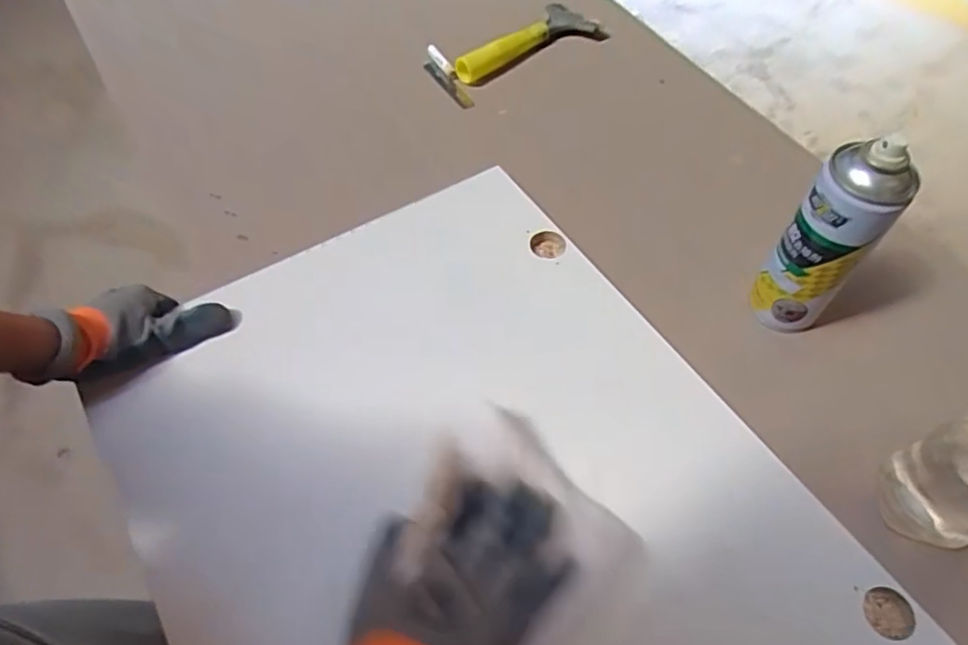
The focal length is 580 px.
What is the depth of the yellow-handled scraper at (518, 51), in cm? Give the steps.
Edge pixels: (436, 83), (576, 12)
Real size ≈ 20.2 cm
Size in pixels = sqrt((576 - 436)^2 + (83 - 12)^2) = 157 px
Distance = focal length * real size / size in pixels = 580 * 20.2 / 157 = 74.6 cm
